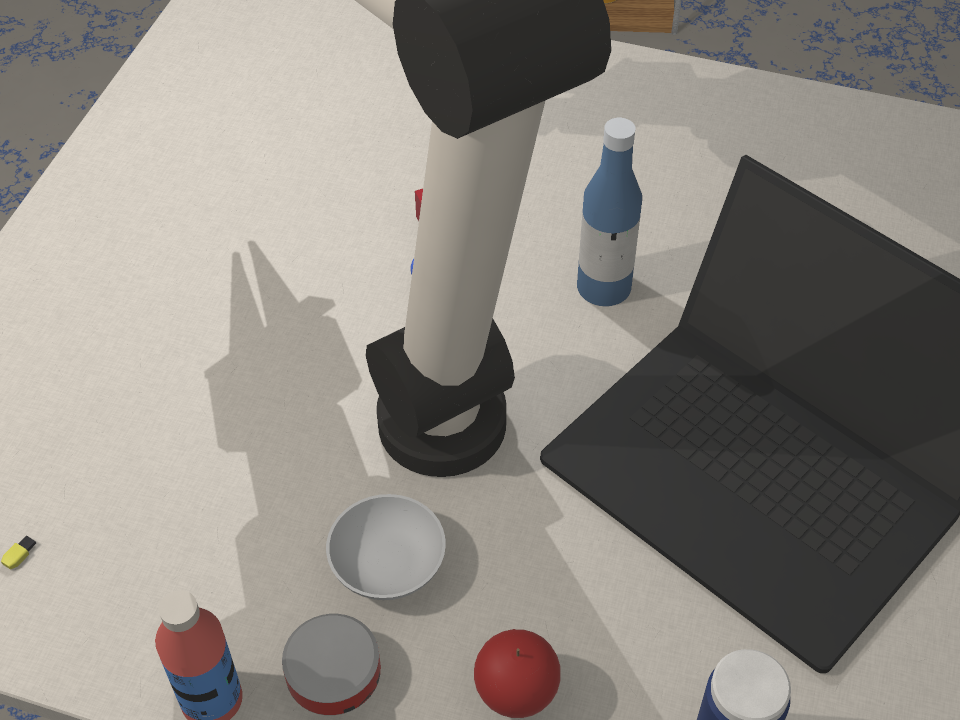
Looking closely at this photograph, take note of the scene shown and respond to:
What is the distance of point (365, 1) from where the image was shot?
0.976 meters

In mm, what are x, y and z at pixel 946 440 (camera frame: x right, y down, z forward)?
(441, 76, 1304)

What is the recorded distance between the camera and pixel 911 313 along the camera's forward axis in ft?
4.197

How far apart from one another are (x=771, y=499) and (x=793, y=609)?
118mm

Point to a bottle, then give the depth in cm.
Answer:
(610, 220), 139.5 cm

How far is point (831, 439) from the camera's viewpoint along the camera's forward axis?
4.511ft

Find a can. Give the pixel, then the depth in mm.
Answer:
[331,664], 1202 mm

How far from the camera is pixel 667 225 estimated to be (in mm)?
1574

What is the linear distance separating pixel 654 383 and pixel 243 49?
2.399ft

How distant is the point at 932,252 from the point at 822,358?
0.909 ft

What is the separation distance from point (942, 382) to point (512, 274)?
47.8 centimetres

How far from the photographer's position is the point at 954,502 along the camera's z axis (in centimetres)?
132.3

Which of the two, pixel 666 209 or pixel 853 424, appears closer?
pixel 853 424

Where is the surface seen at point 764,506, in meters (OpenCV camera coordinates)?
(0.273, 0.141, 1.326)

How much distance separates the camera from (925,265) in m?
1.253

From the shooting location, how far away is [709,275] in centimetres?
141.7

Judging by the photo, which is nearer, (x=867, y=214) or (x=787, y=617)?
(x=787, y=617)

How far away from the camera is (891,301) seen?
1288 millimetres
